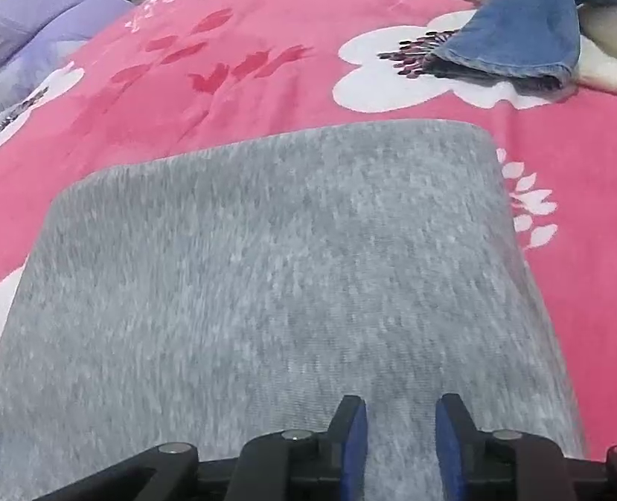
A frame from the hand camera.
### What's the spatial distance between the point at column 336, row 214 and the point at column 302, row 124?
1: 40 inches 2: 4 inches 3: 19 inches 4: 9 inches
4: 9 inches

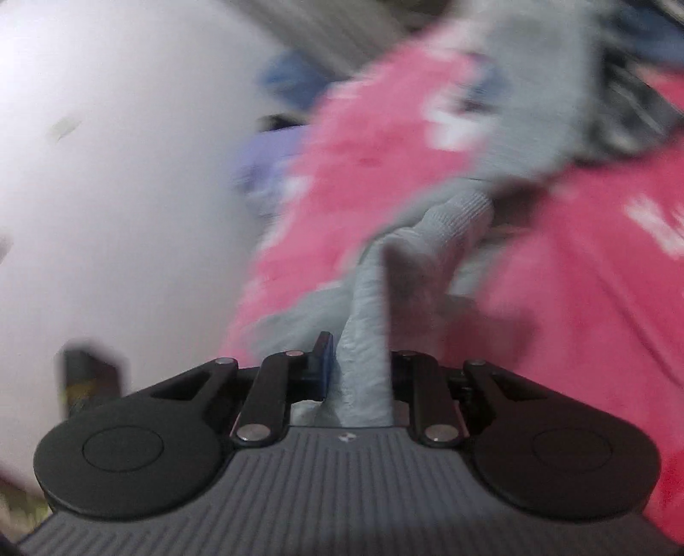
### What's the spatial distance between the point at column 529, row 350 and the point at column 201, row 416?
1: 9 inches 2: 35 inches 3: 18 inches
1: 9 inches

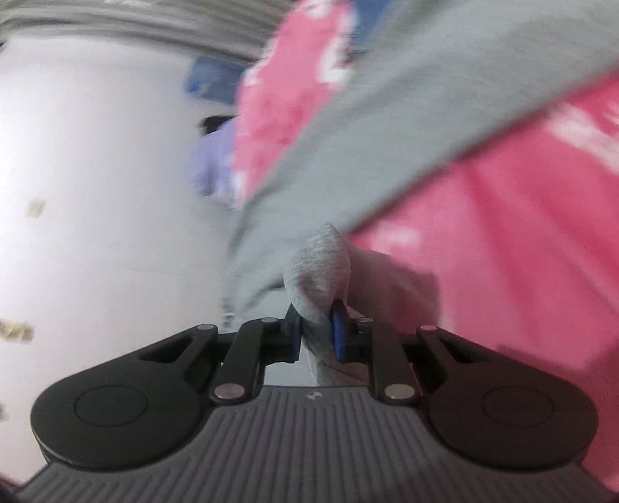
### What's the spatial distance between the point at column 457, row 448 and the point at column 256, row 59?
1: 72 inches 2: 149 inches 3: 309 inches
1: 72 inches

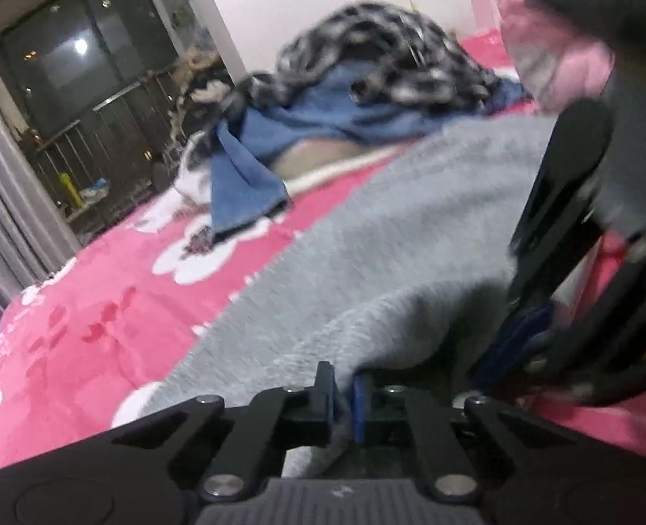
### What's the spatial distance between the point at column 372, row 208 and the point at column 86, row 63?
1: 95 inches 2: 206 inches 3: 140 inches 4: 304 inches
3: 140 inches

